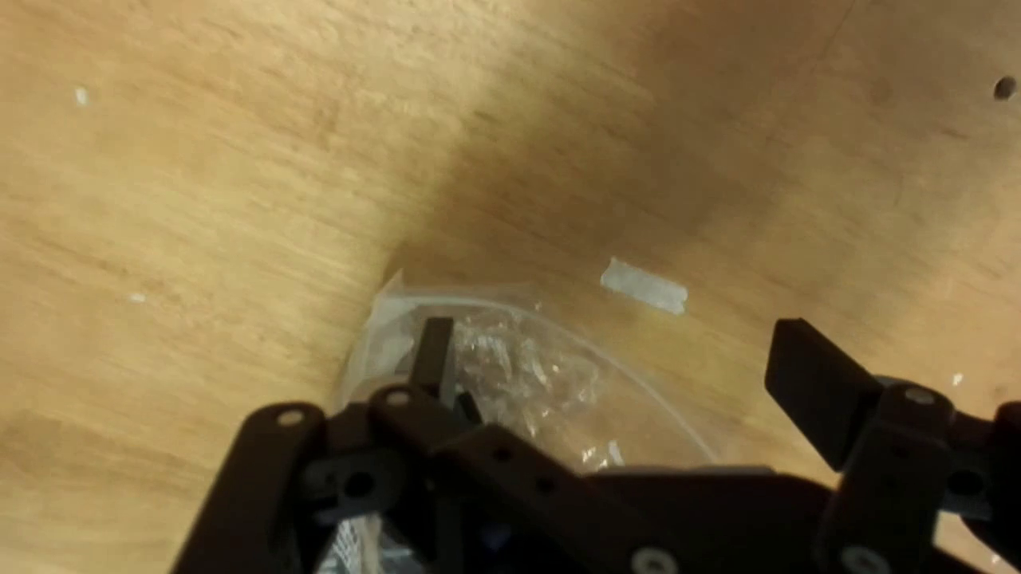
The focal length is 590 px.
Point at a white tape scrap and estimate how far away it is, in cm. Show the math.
Pixel: (625, 280)
Edges: (606, 271), (684, 303)
Apparent span = sqrt((684 - 606)^2 + (303 - 271)^2) = 84 px
True span ≈ 3.9 cm
Distance from the camera = focal length * true span / apparent span = 590 * 3.9 / 84 = 27.4 cm
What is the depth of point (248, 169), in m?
0.227
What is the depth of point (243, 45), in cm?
21.3
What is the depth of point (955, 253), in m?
0.264
